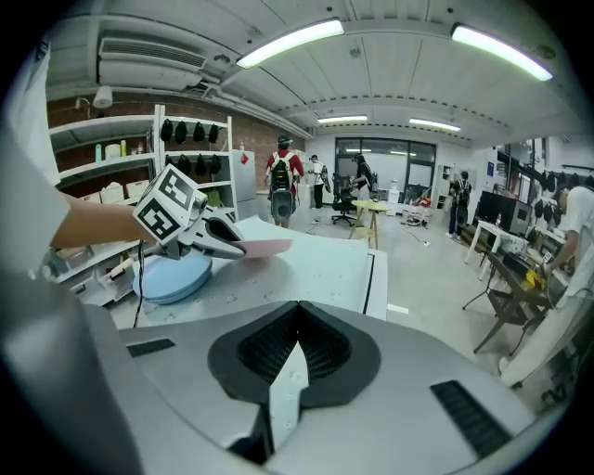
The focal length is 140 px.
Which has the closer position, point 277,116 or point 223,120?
point 223,120

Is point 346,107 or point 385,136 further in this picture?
point 385,136

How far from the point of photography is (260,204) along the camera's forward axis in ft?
9.381

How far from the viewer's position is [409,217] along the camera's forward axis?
12.091ft

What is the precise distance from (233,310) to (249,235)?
1.409ft

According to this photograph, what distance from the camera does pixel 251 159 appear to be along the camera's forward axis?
2.261 meters

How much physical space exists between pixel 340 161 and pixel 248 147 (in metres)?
3.351

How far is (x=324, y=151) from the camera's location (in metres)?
4.800

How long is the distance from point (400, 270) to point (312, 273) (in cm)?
188.7

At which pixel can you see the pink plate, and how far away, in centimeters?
(258, 248), 28.4 centimeters

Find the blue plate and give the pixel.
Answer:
(174, 274)

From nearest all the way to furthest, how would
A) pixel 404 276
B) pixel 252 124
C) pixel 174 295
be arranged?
pixel 174 295
pixel 404 276
pixel 252 124

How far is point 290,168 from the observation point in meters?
1.983

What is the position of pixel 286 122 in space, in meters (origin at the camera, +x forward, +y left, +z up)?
(3.168, 0.311, 2.875)

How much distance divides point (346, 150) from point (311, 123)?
5.083ft

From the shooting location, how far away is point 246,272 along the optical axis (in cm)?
41.2

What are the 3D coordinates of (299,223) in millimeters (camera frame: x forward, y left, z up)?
(3369, -29, 215)

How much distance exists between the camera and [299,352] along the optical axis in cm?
20.1

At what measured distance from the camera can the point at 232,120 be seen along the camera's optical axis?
2.296 m
